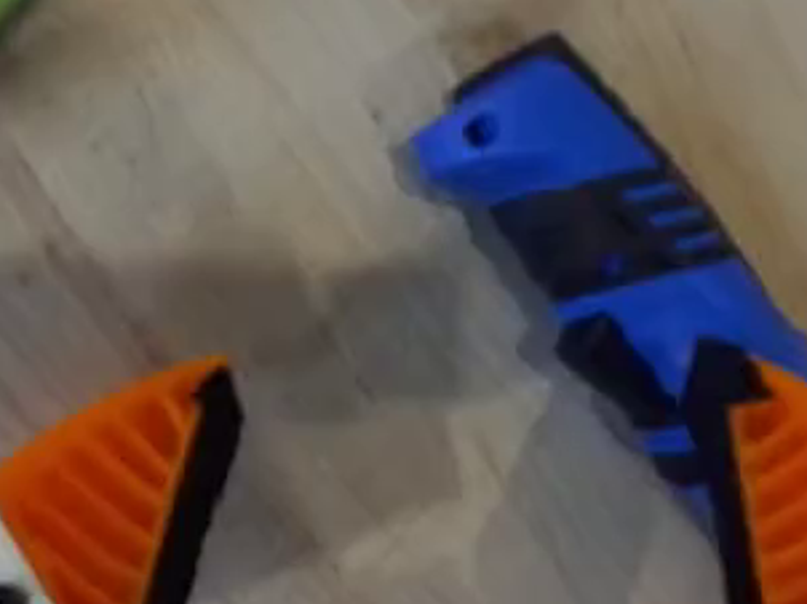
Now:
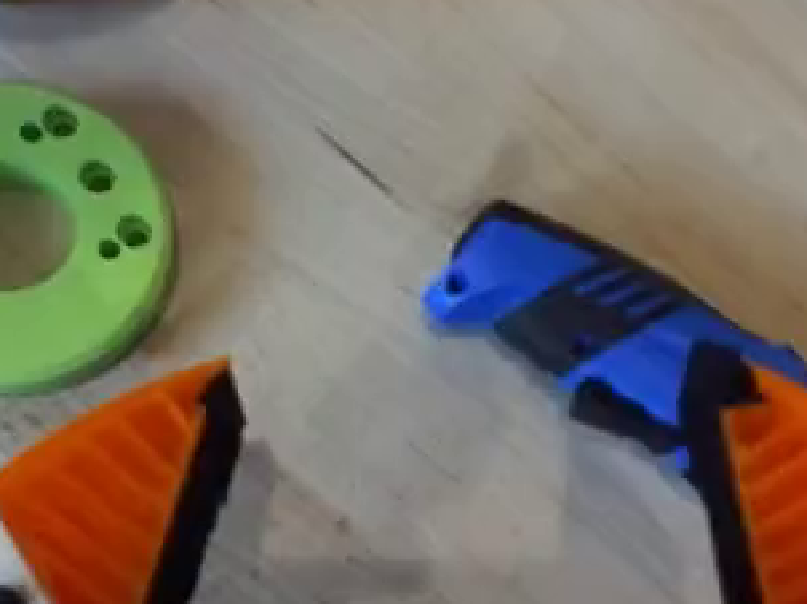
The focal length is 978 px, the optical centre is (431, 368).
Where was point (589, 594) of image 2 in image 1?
[484, 571]
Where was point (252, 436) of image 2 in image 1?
[107, 259]
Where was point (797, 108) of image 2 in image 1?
out of view
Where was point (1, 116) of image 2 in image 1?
out of view
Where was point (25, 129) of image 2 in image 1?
out of view
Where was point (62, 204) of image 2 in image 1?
out of view
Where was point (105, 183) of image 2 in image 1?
out of view
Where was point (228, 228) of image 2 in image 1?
out of view
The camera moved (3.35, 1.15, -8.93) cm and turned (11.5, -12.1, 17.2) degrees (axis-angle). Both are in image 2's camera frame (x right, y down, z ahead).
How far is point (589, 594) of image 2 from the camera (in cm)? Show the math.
Same point in image 1: (484, 571)
Lens distortion: small
With the camera's turn undone = (484, 571) rotated by (-11.5, 12.1, -17.2) degrees = (801, 738)
Shift in x = 801 − 589 = 212 px
Pixels from centre = 801 − 431 = 370 px
Depth = (focal length × move right − pixels from centre × move ahead) / shift = (978 × 3.35 − 370 × (-8.93)) / 212 = (3276.3 − (-3304.1)) / 212 = 6580.4 / 212 = 31.0 cm
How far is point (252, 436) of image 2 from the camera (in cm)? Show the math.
Same point in image 1: (107, 259)
Lens distortion: small
With the camera's turn undone = (107, 259) rotated by (-11.5, 12.1, -17.2) degrees = (333, 521)
Shift in y = 521 − 436 = 85 px
Pixels from centre = 521 − 368 = 153 px
Depth = (focal length × move down − pixels from centre × move ahead) / shift = (978 × 1.15 − 153 × (-8.93)) / 85 = (1124.7 − (-1366.29)) / 85 = 2490.99 / 85 = 29.3 cm
